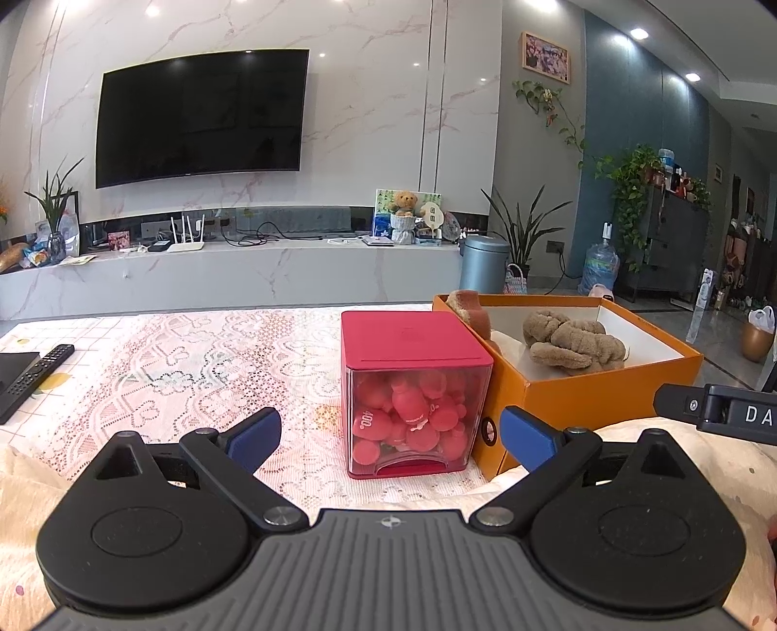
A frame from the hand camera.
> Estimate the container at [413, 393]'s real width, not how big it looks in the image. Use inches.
4.6 in
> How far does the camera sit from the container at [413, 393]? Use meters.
0.280 m
